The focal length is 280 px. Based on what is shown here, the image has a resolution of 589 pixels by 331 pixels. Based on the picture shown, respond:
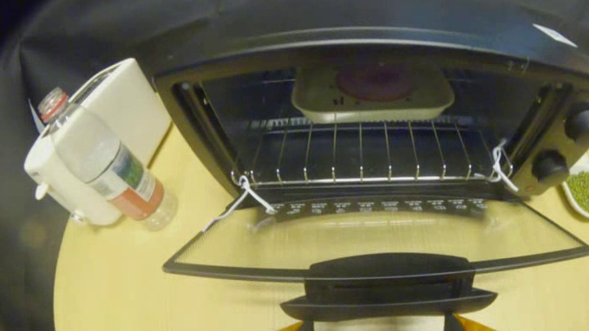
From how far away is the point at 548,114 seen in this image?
0.399ft

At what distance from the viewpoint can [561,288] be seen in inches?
5.52

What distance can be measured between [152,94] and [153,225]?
0.23m

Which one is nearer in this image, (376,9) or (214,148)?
(376,9)

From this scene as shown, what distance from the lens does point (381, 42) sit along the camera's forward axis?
11.0 centimetres

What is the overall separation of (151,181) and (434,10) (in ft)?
1.03

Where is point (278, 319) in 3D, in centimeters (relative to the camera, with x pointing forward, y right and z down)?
(20.3, -2.2, 14.5)

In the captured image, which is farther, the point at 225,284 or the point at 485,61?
the point at 225,284

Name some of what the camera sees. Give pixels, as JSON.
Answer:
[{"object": "clear bottle", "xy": [107, 165]}, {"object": "wire rack", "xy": [367, 152]}, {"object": "pale dish", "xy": [373, 92]}, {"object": "table", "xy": [111, 308]}]

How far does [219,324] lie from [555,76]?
0.33 meters

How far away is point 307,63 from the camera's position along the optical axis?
0.411ft

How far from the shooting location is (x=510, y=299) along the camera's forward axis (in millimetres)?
156

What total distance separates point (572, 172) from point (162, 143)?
1.929 ft

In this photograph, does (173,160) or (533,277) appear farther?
(173,160)

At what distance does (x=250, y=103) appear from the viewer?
0.873ft

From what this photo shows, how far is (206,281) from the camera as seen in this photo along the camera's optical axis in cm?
24.5

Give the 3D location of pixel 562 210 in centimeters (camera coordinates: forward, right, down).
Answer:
(19.2, 28.6, 4.7)

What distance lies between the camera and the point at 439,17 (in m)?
0.13
